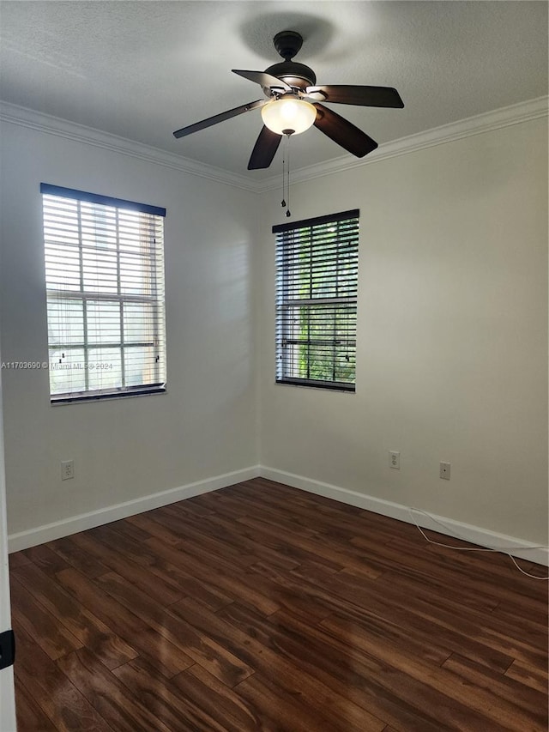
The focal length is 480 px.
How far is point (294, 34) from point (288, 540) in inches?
107

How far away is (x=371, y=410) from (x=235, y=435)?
1.26 meters

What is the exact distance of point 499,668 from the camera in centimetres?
192

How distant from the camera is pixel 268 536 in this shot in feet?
10.2

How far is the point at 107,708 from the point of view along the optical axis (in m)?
1.71

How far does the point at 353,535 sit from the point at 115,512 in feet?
5.41

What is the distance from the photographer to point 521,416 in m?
2.80

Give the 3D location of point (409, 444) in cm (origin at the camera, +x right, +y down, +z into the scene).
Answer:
(94, 55, 332)

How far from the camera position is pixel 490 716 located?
1.69 meters

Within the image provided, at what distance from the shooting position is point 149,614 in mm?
2270

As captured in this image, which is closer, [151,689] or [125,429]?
[151,689]

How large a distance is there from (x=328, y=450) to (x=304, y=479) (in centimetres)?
37

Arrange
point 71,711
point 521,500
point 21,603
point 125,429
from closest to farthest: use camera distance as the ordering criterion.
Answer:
point 71,711, point 21,603, point 521,500, point 125,429

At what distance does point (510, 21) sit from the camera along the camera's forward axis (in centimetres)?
193

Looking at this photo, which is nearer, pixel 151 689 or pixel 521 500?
pixel 151 689

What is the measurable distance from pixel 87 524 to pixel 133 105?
2618mm

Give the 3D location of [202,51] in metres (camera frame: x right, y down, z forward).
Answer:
(-0.32, -1.41, 2.14)

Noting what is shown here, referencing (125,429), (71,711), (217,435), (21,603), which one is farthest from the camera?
(217,435)

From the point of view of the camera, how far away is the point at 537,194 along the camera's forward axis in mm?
2688

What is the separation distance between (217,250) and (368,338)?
1428 mm

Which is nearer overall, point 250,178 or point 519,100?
point 519,100

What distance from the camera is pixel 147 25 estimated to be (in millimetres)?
1949

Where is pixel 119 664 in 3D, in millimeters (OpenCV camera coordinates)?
(-623, 1202, 1925)
